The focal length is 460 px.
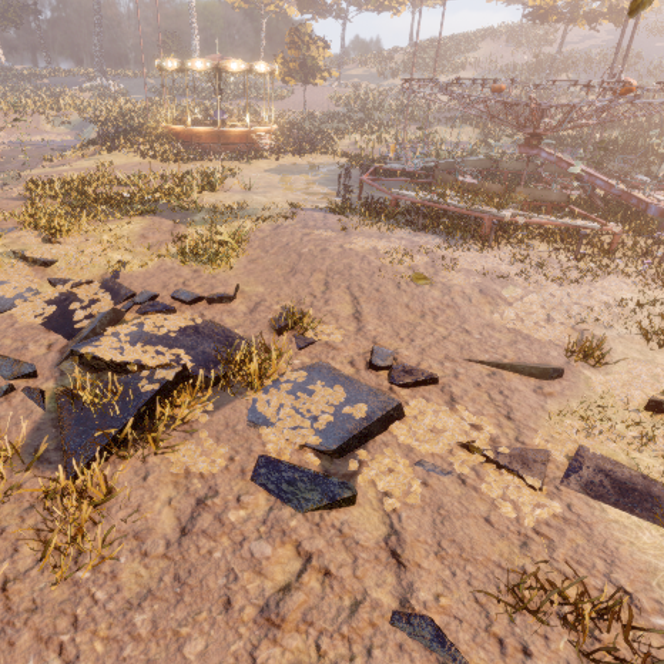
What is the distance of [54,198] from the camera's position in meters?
14.8

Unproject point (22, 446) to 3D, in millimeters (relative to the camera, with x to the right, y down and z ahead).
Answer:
(-3739, 1378, 5206)

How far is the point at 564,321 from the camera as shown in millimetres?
9254

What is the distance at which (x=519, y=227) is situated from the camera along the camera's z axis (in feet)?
44.7

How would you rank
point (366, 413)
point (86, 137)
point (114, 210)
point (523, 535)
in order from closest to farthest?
point (523, 535)
point (366, 413)
point (114, 210)
point (86, 137)

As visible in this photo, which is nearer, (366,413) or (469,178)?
(366,413)

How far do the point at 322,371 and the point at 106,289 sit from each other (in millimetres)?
5203

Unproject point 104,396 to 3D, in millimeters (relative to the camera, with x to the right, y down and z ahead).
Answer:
(-2992, 845, 5750)

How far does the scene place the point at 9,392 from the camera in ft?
19.7

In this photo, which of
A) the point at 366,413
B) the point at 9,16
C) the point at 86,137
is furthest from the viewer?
the point at 9,16

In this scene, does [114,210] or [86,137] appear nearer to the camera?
[114,210]

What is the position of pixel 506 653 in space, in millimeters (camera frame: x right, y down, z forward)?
(1359, 2539, 3886)

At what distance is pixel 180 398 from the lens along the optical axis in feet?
20.5

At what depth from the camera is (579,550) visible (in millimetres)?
4810

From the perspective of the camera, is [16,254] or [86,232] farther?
[86,232]

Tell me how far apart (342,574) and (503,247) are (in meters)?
10.3

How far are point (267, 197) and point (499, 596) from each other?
1510cm

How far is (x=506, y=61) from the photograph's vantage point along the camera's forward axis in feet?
186

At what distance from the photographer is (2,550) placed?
4077 mm

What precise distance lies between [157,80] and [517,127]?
65221mm

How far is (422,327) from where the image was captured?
8.82 metres

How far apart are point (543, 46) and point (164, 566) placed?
7357 cm

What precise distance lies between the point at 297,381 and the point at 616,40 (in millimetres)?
72673
